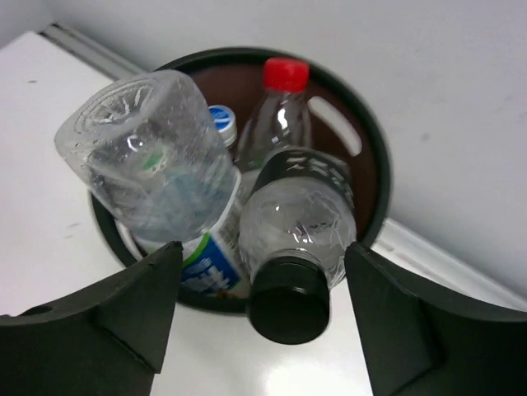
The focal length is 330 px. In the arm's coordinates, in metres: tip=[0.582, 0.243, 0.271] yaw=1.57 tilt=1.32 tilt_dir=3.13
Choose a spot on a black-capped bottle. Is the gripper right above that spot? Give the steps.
Black-capped bottle: pixel (292, 222)
Where the gripper would land: (262, 254)
Gap right in the image ≈ 0.015 m
Gap up in the image ≈ 0.014 m
Image right, in the arm's axes = (cos(yaw), sin(yaw)) = (cos(1.57), sin(1.57)) = (0.001, 1.000)
Image up, in the arm's axes = (-sin(yaw), cos(yaw)) = (-1.000, 0.001)
Move = gap right · image right + gap up · image up = 0.015 · (0.001, 1.000) + 0.014 · (-1.000, 0.001) = (-0.014, 0.015) m
Goal = tip + move = (0.582, 0.243) + (-0.014, 0.015) = (0.568, 0.258) m
Length of the move = √((-0.014)² + 0.015²) = 0.021 m
Lined up (within 0.02 m)? 0.021 ≥ 0.02, so no
